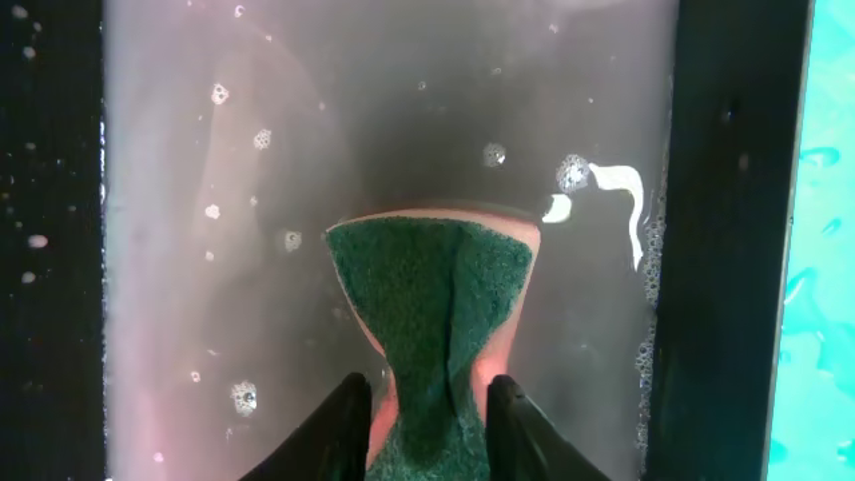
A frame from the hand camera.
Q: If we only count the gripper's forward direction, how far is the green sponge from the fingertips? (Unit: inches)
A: 0.4 in.
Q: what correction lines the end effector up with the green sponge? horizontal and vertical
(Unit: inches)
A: Right: 0.1 in / up: 1.0 in.
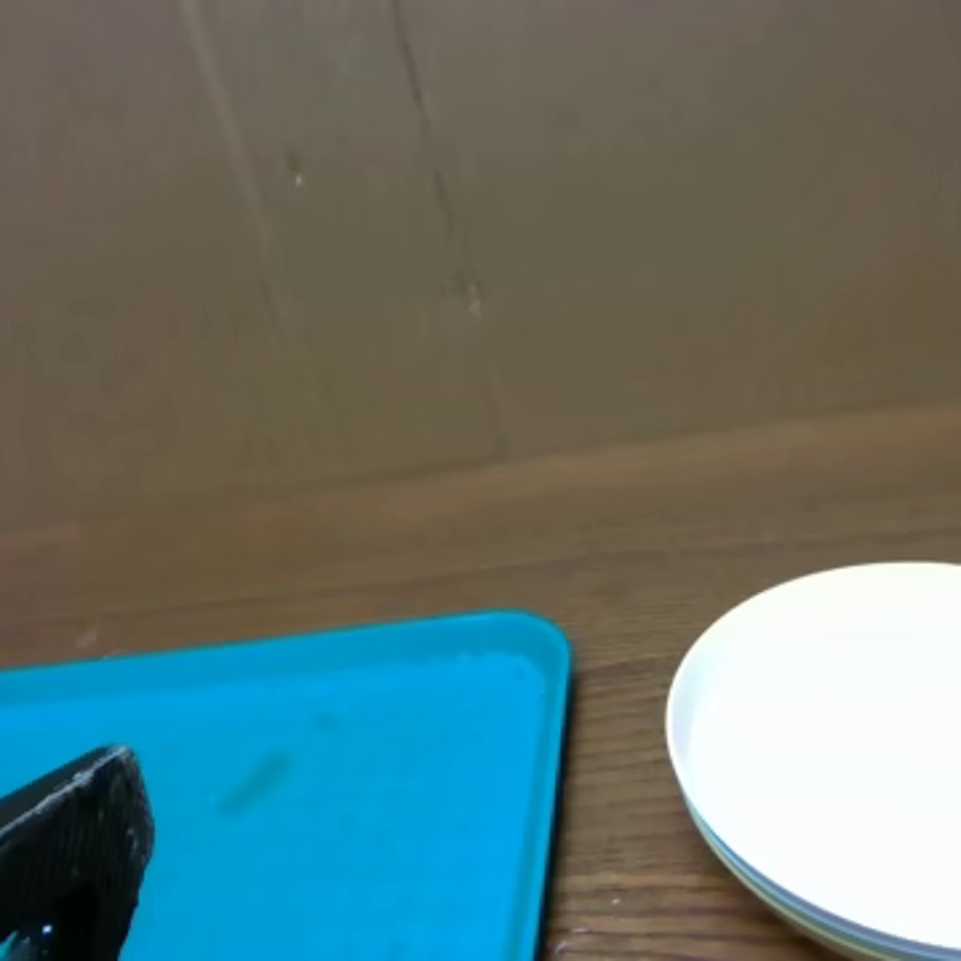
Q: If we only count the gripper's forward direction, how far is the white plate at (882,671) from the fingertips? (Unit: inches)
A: 8.6 in.
